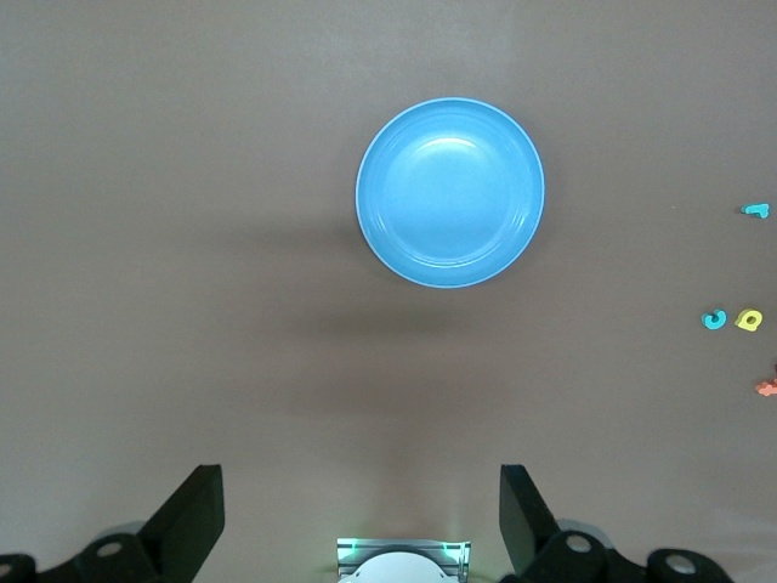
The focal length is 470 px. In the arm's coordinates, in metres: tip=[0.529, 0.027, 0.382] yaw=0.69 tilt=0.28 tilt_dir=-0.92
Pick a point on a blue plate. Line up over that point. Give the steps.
Blue plate: at (452, 181)
Where the gripper would land: (386, 228)
Error right in the image ~ 0.071 m
Error up in the image ~ 0.049 m
Image right, in the arm's axes = (cos(yaw), sin(yaw)) = (cos(0.69), sin(0.69)) = (0.771, 0.637)
Image up, in the arm's axes = (-sin(yaw), cos(yaw)) = (-0.637, 0.771)
Move = error right * image right + error up * image up = 0.071 * (0.771, 0.637) + 0.049 * (-0.637, 0.771) = (0.024, 0.083) m
Goal = tip + move = (0.529, 0.027) + (0.024, 0.083) = (0.553, 0.110) m
Length of the move = sqrt(0.024**2 + 0.083**2) = 0.086 m
Lined up to begin with (within 0.02 m)? 0.086 >= 0.02, so no
